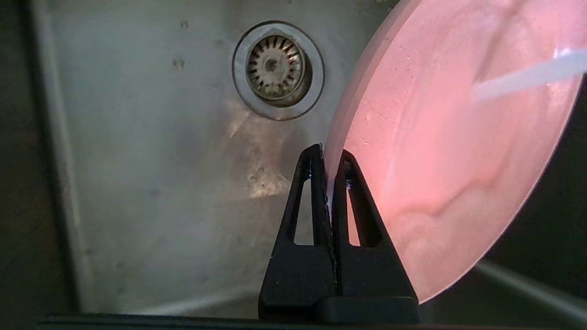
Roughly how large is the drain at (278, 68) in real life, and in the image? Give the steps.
Physical span ≈ 12.5 cm
Endpoints: (278, 22), (278, 119)
Span in the image = 119 - 22 = 97 px
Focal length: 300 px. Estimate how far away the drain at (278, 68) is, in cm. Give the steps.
Depth = focal length · physical span / span in the image = 300 · 12.5 / 97 = 38.7 cm
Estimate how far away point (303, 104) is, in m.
0.402
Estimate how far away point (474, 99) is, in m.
0.171
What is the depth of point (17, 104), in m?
0.231
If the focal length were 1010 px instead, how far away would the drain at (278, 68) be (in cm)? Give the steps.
Depth = focal length · physical span / span in the image = 1010 · 12.5 / 97 = 130.2 cm
